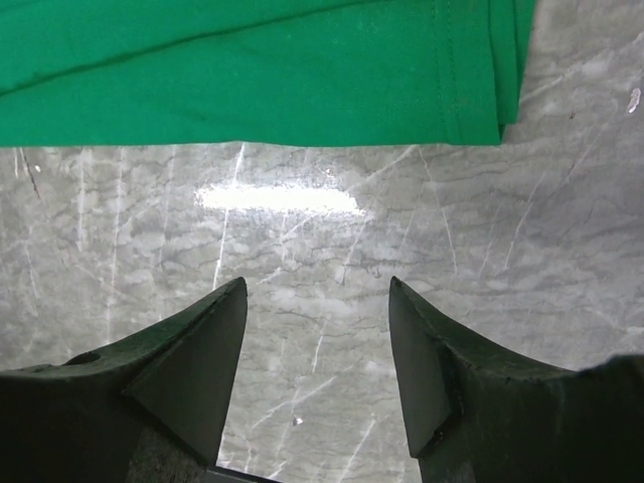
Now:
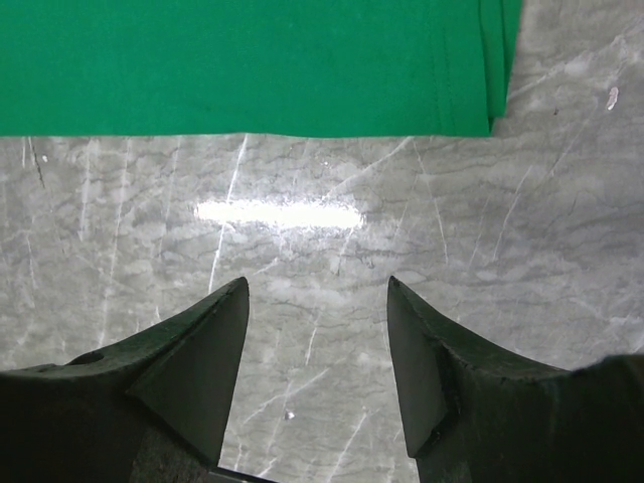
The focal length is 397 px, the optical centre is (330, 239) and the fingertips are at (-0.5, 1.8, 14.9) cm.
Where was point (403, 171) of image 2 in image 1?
[408, 179]
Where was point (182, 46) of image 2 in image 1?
[173, 54]
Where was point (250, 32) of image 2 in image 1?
[243, 40]
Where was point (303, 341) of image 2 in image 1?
[309, 350]
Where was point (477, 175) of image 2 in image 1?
[487, 183]
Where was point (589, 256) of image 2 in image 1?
[606, 265]
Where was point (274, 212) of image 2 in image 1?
[275, 221]
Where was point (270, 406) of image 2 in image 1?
[277, 411]
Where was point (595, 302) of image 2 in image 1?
[611, 311]
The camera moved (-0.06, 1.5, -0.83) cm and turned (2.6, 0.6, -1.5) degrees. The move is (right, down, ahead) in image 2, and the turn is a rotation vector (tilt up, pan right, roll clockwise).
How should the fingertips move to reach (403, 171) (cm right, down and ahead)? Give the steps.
In image 1: (408, 179)
Lens distortion: small
With the camera's turn undone = (408, 179) rotated by (-2.6, -0.6, 1.5) degrees = (405, 199)
Parallax in y = 199 - 171 = 28 px
Pixels from centre = 199 - 239 = -40 px
Depth = (focal length * move down - pixels from centre * move ahead) / parallax = (397 * 1.5 - (-40) * (-0.83)) / 28 = (595.5 - 33.2) / 28 = 562.3 / 28 = 20.1 cm
Right of the camera = (x - centre x) * depth / focal length = (403 - 330) * 20.1 / 397 = 3.7 cm
Down from the camera = (y - centre y) * depth / focal length = (171 - 239) * 20.1 / 397 = -3.4 cm
From the fingertips = (right, down, depth) - fingertips = (3.7, -3.4, 20.1) - (-0.5, 1.8, 14.9) = (4.2, -5.2, 5.2) cm
Would the fingertips close on that exact spot? no
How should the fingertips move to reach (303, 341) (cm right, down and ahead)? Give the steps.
In image 1: (309, 350)
Lens distortion: small
With the camera's turn undone = (309, 350) rotated by (-2.6, -0.6, 1.5) degrees = (301, 369)
Parallax in y = 369 - 341 = 28 px
Pixels from centre = 369 - 239 = 130 px
Depth = (focal length * move down - pixels from centre * move ahead) / parallax = (397 * 1.5 - 130 * (-0.83)) / 28 = (595.5 - (-107.9)) / 28 = 703.4 / 28 = 25.1 cm
Right of the camera = (x - centre x) * depth / focal length = (303 - 330) * 25.1 / 397 = -1.7 cm
Down from the camera = (y - centre y) * depth / focal length = (341 - 239) * 25.1 / 397 = 6.4 cm
From the fingertips = (right, down, depth) - fingertips = (-1.7, 6.4, 25.1) - (-0.5, 1.8, 14.9) = (-1.2, 4.6, 10.2) cm
Would the fingertips close on that exact spot? no
